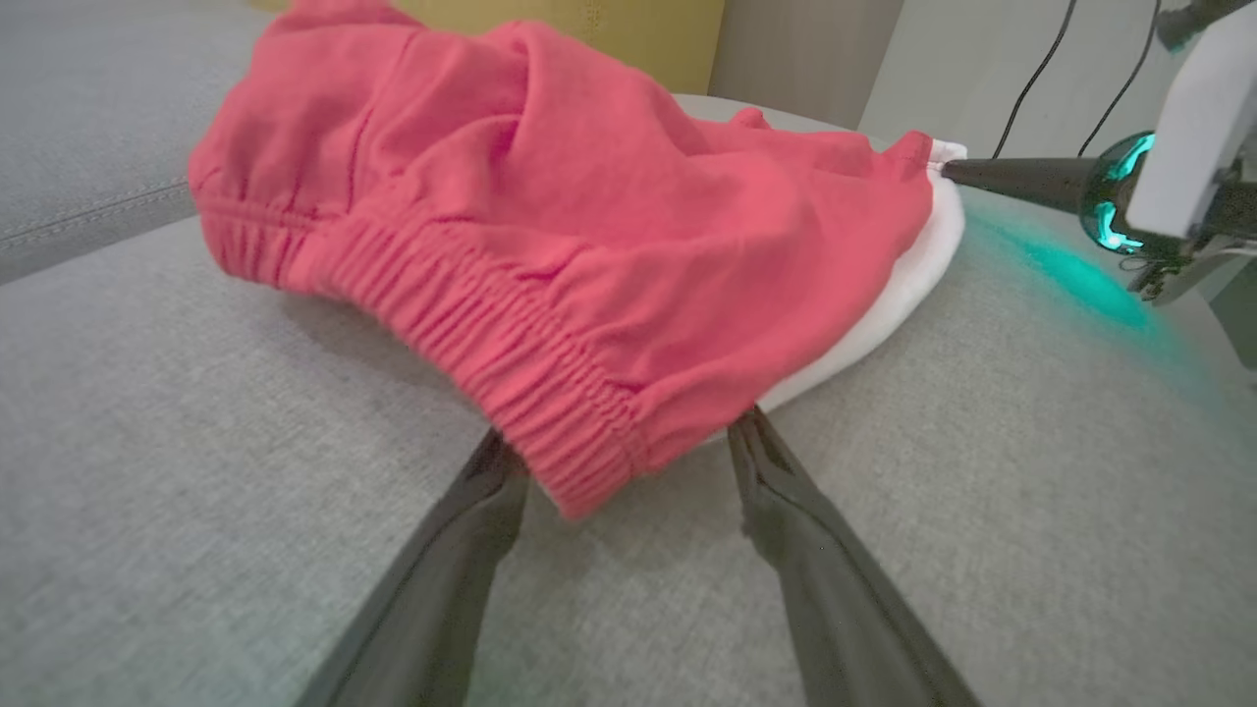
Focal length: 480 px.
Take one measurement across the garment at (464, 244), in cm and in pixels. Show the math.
Real span ≈ 18.6 cm
Edge pixels: (189, 166), (861, 358)
Apparent span = √((861 − 189)² + (358 − 166)²) = 699 px
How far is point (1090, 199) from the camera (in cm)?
19.1
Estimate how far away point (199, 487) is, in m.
0.099
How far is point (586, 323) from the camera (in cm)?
8.8
